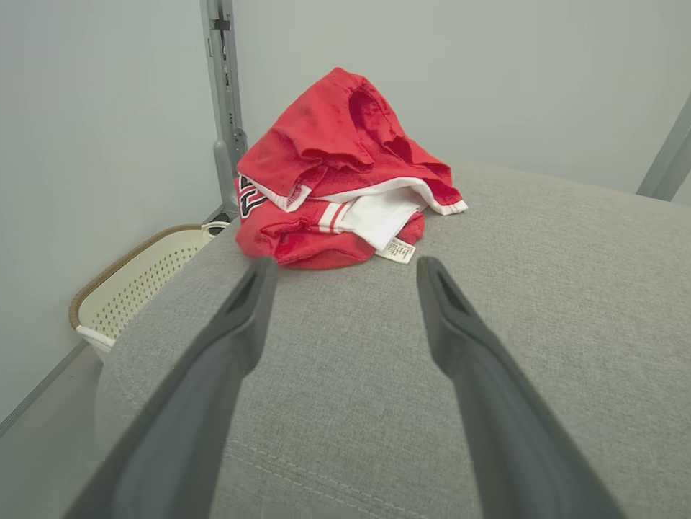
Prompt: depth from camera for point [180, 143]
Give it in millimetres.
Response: Approximately 704mm

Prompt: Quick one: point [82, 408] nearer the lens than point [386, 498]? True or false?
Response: False

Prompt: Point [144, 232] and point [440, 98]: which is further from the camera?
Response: Point [440, 98]

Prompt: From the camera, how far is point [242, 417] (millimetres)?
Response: Approximately 219mm

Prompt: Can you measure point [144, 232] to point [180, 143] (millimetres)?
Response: Approximately 202mm

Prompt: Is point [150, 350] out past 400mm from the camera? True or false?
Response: False

